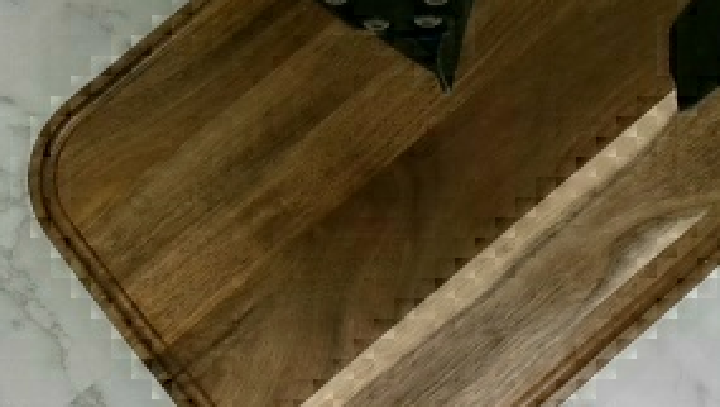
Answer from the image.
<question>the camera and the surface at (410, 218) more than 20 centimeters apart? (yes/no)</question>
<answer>Yes.</answer>
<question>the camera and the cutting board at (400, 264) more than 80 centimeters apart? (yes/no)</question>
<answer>No.</answer>
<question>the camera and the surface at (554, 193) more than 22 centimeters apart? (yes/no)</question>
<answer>Yes.</answer>
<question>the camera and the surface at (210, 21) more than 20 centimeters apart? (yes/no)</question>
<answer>Yes.</answer>
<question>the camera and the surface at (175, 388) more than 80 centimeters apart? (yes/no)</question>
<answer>No.</answer>
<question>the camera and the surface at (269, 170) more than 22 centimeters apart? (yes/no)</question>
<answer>Yes.</answer>
